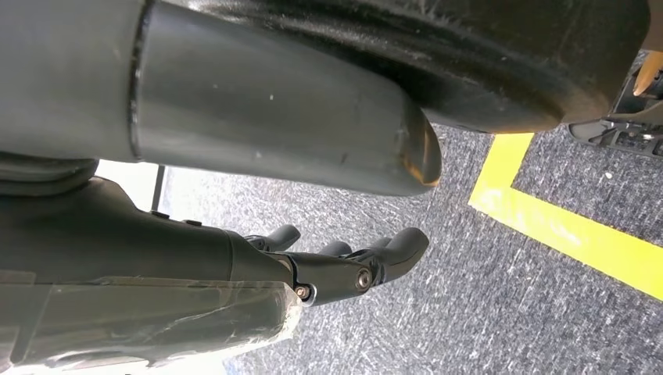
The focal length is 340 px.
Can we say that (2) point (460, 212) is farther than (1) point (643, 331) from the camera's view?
Yes

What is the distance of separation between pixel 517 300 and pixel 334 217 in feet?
1.34

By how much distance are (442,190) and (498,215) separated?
106 millimetres

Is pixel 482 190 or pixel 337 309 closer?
pixel 482 190

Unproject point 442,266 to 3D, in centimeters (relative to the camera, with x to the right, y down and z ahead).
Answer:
(20.3, 13.5, 60.6)

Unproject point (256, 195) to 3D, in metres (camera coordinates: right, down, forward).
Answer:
(-0.223, 0.011, 1.022)

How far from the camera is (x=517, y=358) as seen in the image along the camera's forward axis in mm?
516

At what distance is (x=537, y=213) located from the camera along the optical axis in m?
0.50

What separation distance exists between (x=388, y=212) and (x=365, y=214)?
0.06 meters

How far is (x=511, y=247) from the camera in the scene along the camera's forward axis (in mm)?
525

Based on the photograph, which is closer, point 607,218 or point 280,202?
point 607,218

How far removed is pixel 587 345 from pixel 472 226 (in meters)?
0.22

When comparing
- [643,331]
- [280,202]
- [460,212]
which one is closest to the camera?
[643,331]

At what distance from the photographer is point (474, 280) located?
22.29 inches

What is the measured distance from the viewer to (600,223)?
44.5cm

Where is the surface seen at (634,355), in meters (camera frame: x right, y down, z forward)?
(0.384, 0.206, 0.423)

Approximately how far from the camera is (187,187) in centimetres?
135.4

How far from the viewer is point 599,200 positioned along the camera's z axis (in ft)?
1.46

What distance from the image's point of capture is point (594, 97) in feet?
0.21

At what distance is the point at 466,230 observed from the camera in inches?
22.75

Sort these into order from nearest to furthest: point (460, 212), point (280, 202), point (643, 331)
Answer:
point (643, 331) < point (460, 212) < point (280, 202)

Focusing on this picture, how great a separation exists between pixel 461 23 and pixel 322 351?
0.87m
